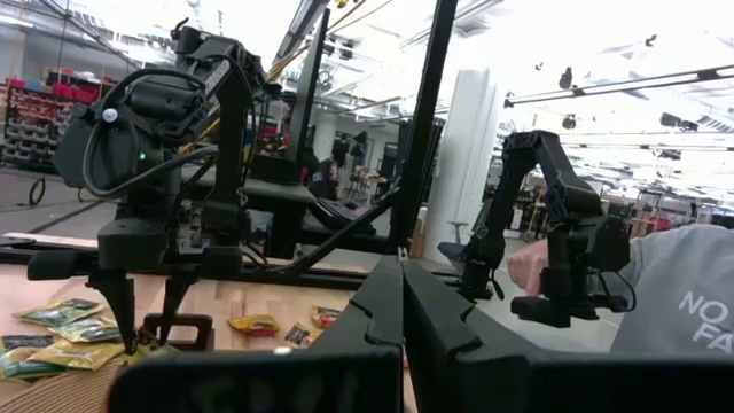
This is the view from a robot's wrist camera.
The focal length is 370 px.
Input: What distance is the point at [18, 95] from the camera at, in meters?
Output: 4.057 meters or so.
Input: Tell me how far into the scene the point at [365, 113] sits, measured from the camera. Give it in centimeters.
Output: The point at [365, 113] sits about 513.7 centimeters away.
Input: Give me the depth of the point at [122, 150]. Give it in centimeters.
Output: The point at [122, 150] sits about 30.9 centimeters away.
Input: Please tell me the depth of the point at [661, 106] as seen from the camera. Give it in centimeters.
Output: The depth is 410.1 centimeters.
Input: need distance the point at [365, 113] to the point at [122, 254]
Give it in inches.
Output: About 197.3 inches.
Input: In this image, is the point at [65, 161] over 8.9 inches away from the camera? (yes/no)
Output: yes
